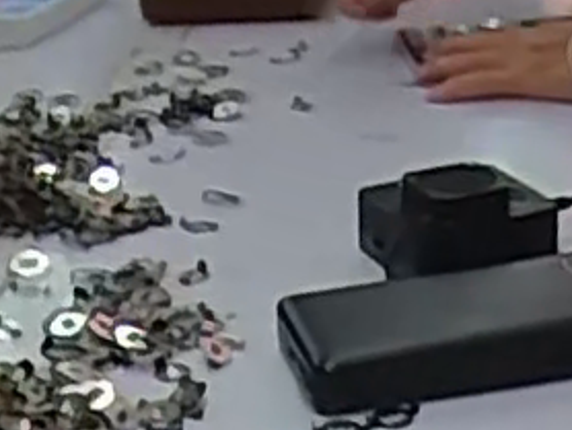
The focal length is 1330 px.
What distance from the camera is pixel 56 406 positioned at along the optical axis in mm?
544

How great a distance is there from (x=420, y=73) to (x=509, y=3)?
0.595ft

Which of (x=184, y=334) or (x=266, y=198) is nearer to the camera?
(x=184, y=334)

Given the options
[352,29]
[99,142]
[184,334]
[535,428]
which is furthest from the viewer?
[352,29]

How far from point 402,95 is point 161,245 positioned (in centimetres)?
29.2

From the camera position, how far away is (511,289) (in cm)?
58.9

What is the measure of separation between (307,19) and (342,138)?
321 mm

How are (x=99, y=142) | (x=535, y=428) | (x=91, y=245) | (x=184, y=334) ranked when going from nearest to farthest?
(x=535, y=428)
(x=184, y=334)
(x=91, y=245)
(x=99, y=142)

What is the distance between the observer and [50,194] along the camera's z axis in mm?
783

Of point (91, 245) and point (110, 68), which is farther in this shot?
point (110, 68)

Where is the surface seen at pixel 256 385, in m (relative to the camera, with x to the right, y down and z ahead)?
(-0.013, 0.073, 0.565)

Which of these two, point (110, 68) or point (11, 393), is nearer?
point (11, 393)

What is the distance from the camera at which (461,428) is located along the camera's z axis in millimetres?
527

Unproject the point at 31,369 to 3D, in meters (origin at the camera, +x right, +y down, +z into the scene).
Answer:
(-0.113, 0.069, 0.582)

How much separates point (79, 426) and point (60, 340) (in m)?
0.08

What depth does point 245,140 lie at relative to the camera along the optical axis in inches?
34.06

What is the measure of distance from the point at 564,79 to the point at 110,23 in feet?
1.49

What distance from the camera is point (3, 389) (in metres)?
0.56

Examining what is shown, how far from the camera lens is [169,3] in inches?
45.72

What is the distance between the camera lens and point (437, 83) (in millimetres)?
939

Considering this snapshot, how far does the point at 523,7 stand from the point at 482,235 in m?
0.53

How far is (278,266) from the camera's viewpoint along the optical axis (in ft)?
2.26

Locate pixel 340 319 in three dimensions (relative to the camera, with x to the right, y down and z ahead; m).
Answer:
(0.023, 0.045, 0.574)
